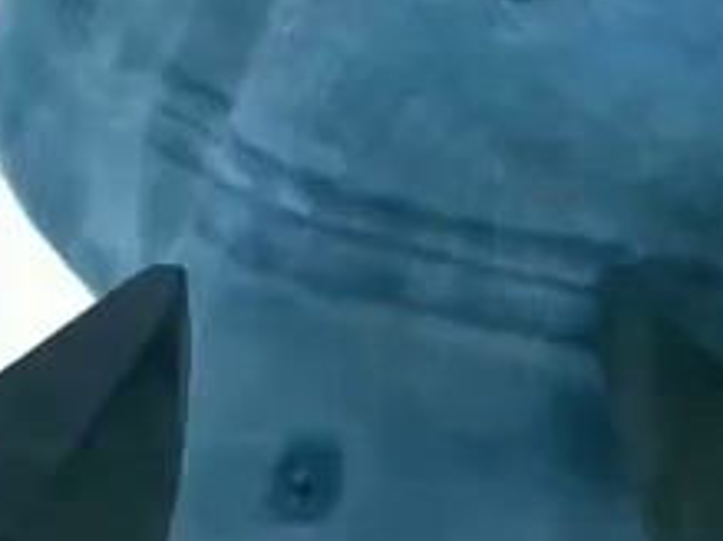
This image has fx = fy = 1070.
Give me the direct distance from pixel (668, 437) to the crown seen at (714, 47).
a: 4.3 cm
b: 8.7 cm

a

Give me the direct distance from pixel (602, 374) to pixel (572, 258). I need it in centimeters.

1.2 cm

Give me the direct distance from pixel (37, 390) to pixel (718, 84).
a: 15.9 cm
b: 34.0 cm
c: 3.5 cm
d: 7.5 cm

d

Give me the direct distance from pixel (477, 483) to pixel (602, 364). I need it in centimeters.

1.9 cm

Where along the depth axis is the crown seen at (714, 47), counting from the camera?
a: 5.4 cm
b: 11.2 cm

b

Is pixel (718, 84) in front of pixel (37, 390), as seen from the camera?
a: Yes
b: No

b

In this picture, how far from the camera is pixel (572, 258)?
a: 20.6 cm
b: 6.5 cm
c: 36.7 cm
d: 11.5 cm

d

Looking at this photo, what's the depth of pixel (602, 364)?
a: 44.9 cm
b: 22.3 cm
c: 11.1 cm
d: 5.5 cm

c

